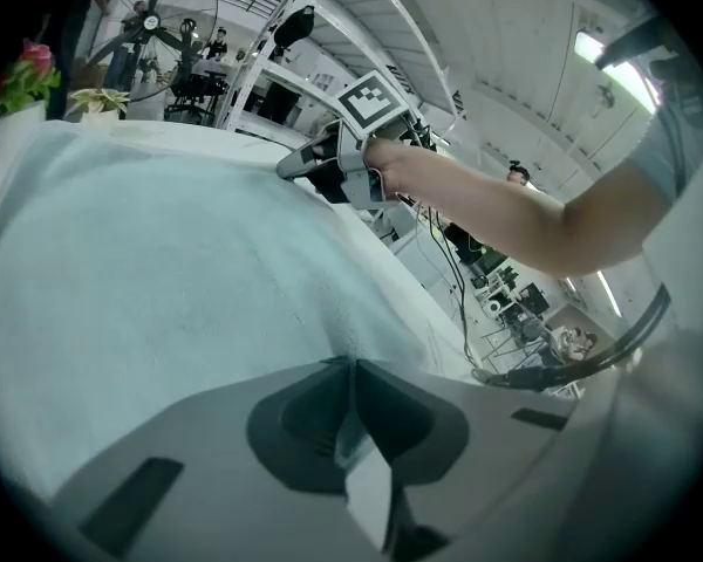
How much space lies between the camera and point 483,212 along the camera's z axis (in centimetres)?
17.2

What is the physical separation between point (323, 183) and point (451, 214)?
18.7cm

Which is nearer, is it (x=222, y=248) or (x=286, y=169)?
(x=222, y=248)

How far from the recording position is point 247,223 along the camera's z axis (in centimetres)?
15.1

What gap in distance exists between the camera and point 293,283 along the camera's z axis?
144mm

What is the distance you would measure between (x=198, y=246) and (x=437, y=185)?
242mm

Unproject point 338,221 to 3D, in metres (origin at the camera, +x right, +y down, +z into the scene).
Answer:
(-0.021, -0.094, 0.271)

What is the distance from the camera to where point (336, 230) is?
9.85 inches

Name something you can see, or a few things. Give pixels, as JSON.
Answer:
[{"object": "towel", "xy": [154, 262]}]

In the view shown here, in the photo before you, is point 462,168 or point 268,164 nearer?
point 462,168

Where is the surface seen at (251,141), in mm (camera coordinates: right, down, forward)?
(-237, -330, 316)

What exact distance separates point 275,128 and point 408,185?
1.45 m

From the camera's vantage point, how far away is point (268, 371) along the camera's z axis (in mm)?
98

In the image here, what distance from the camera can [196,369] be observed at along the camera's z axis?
6.7cm

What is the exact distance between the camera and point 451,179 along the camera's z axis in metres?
0.17

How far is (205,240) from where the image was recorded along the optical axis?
0.371 feet

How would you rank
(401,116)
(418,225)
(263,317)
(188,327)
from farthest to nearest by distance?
(418,225), (401,116), (263,317), (188,327)

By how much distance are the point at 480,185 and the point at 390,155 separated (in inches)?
4.42
